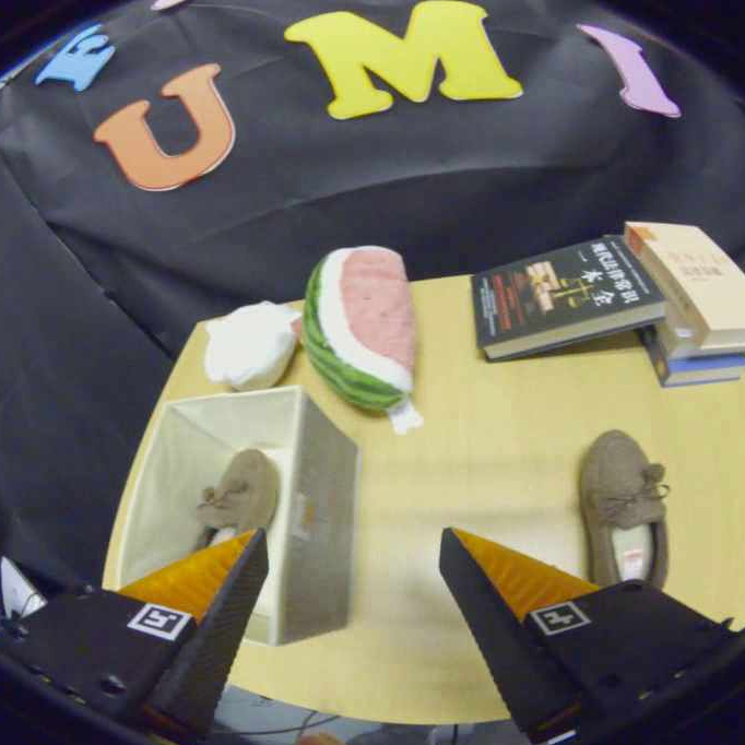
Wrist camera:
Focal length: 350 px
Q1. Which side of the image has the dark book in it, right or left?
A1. right

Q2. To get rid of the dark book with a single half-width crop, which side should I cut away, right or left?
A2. right

